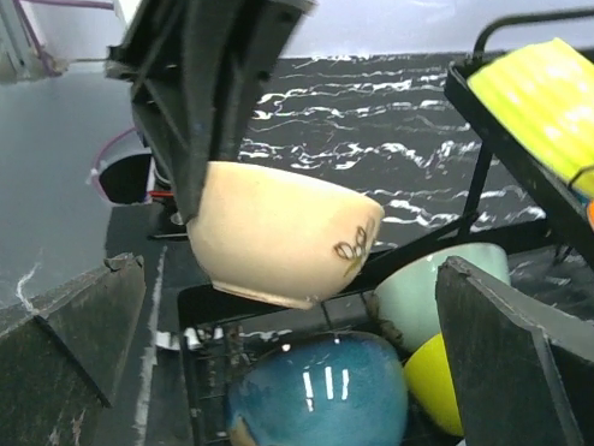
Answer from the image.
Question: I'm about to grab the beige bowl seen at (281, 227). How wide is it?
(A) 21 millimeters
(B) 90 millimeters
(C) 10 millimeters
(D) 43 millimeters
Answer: B

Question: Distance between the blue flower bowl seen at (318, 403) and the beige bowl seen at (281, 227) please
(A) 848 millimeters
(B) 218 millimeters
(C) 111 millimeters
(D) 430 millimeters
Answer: C

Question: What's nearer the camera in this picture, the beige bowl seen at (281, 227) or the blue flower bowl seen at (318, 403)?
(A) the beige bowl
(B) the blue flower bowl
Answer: A

